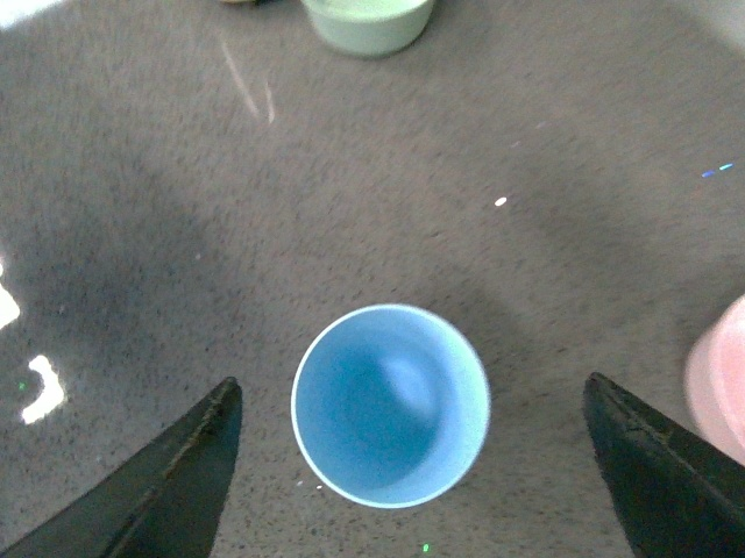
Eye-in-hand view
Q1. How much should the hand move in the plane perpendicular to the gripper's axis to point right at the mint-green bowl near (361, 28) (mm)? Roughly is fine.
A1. 18 millimetres to the left and 63 millimetres up to line up with the mint-green bowl near (361, 28).

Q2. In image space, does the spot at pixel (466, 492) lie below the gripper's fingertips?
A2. Yes.

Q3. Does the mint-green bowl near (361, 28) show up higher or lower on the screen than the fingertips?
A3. In the camera image, the mint-green bowl near (361, 28) appears higher than the fingertips.

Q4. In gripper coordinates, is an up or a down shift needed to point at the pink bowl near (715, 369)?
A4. To aim directly at the pink bowl near (715, 369), the end effector must shift, in its own frame, down.

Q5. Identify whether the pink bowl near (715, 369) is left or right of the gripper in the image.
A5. That's right.

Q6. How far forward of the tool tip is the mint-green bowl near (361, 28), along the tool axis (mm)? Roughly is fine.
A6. Roughly 329 millimetres ahead of the tips.

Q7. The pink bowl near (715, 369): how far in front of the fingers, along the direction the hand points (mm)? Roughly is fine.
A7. Something like 113 millimetres.

